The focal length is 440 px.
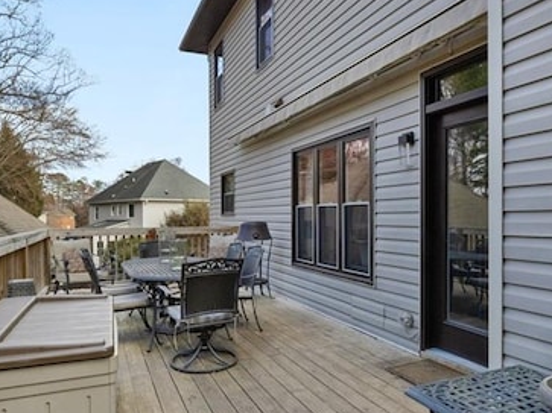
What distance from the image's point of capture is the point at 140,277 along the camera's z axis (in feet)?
14.5

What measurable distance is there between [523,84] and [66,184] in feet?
87.1

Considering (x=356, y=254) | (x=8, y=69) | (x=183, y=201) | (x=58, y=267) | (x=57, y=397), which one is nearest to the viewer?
(x=57, y=397)

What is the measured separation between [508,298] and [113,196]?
3128 centimetres

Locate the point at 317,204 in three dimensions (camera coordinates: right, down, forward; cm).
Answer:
(55, -2, 584)

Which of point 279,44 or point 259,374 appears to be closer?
point 259,374

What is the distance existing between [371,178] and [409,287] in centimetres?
124

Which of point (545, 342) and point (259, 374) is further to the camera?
point (259, 374)

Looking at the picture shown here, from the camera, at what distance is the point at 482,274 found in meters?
3.36

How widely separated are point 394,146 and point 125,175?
3351 cm

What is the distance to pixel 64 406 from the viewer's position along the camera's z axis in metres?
2.00

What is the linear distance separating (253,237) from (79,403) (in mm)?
4916

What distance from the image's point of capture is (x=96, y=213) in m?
33.0

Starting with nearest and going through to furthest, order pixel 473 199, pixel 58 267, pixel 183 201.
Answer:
pixel 473 199, pixel 58 267, pixel 183 201

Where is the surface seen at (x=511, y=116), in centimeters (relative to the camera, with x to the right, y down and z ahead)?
(131, -50, 245)

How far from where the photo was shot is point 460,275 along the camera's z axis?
11.8 feet

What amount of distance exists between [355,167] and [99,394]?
12.2 feet

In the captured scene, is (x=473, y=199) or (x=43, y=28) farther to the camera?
(x=43, y=28)

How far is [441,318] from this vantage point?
3.78 meters

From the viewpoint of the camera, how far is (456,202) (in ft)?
11.9

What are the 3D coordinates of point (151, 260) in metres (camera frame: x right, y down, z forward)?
(-1.67, 0.73, 5.86)

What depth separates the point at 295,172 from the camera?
6495 millimetres

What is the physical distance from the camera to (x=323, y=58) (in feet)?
18.2
